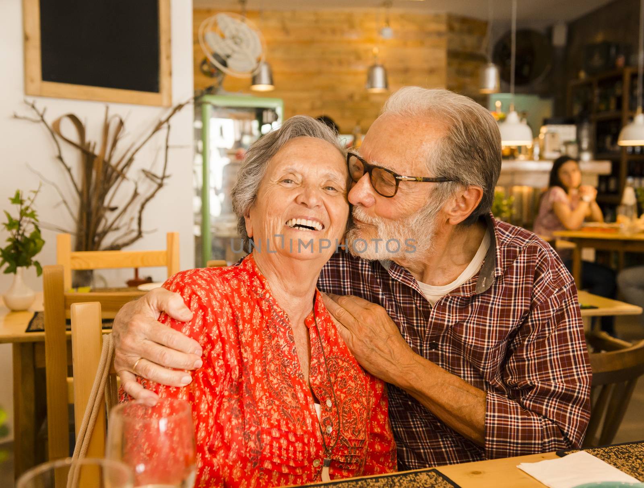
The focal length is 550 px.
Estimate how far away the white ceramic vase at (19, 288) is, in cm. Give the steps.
Opposite edges: (18, 266), (18, 311)
True size: about 19.7 cm
Apparent size = 311 - 266 = 45 px
Distance from the camera = focal length * true size / apparent size = 550 * 19.7 / 45 = 240.8 cm
